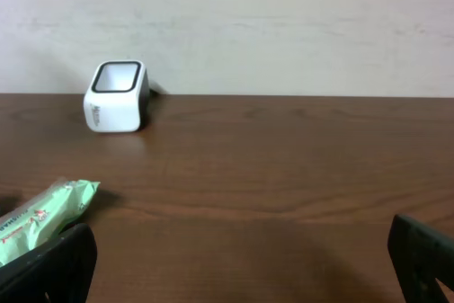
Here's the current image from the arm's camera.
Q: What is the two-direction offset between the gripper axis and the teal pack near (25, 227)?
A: left by 19.2 centimeters, then down by 11.1 centimeters
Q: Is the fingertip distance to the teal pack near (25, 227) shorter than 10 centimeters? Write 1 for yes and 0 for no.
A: 0
